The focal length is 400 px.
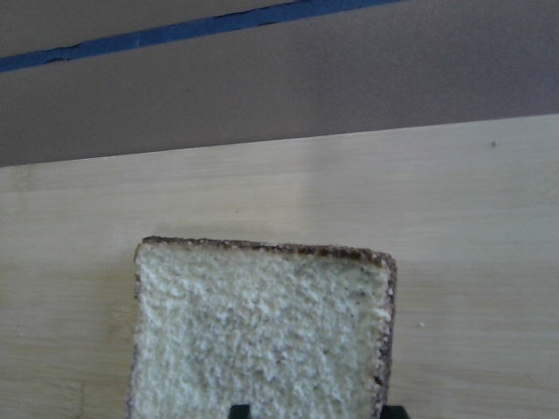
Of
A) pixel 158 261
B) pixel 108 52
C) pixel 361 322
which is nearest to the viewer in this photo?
pixel 361 322

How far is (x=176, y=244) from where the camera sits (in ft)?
0.578

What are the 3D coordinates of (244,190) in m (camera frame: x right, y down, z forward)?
(-0.017, -0.008, 0.186)

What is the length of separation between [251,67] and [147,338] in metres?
0.138

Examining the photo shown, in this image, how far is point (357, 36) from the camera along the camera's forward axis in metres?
0.192

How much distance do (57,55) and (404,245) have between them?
231 millimetres

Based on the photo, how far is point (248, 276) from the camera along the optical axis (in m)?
0.167

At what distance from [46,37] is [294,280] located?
22.1 cm

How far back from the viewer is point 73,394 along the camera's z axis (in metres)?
0.196

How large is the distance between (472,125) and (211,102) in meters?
0.124

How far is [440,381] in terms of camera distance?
15.1cm

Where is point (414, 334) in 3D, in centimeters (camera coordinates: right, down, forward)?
(5.2, 4.9, 15.6)

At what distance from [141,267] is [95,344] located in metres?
0.052

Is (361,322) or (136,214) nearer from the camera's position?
(361,322)

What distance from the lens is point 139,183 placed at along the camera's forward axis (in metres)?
0.204

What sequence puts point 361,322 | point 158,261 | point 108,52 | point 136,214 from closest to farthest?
point 361,322, point 158,261, point 136,214, point 108,52

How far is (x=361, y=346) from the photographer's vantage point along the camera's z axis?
15.1cm

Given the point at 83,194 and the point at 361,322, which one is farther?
the point at 83,194

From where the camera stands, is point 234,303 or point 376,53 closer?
point 234,303

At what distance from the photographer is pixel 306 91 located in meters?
0.195

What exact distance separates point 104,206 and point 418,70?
16.6 cm

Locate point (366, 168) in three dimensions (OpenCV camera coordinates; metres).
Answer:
(0.037, -0.017, 0.172)

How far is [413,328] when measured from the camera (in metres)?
0.156
